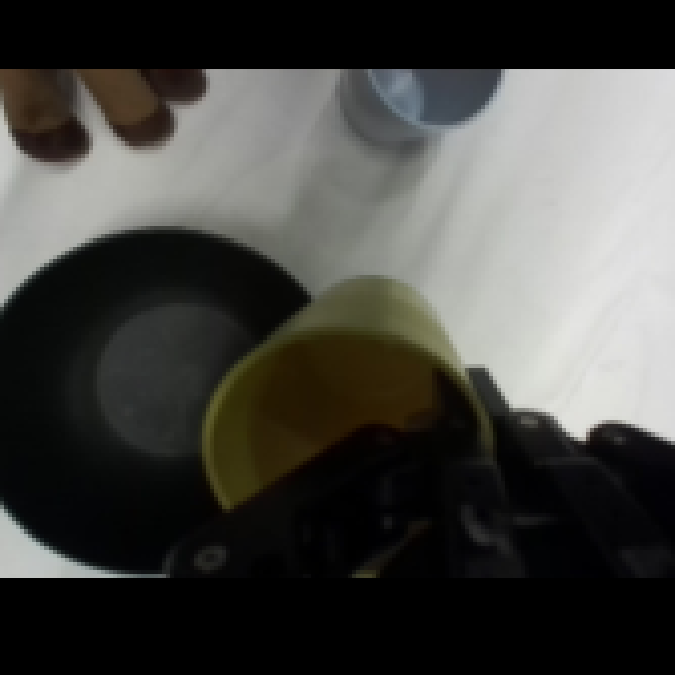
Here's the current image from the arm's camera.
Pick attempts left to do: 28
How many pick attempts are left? 28 pick attempts
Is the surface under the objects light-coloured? Yes, it is whitish
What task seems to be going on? Moving a yellow cup with a gripper
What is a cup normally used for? Holding drinks
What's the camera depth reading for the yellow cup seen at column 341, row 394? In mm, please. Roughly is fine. 201
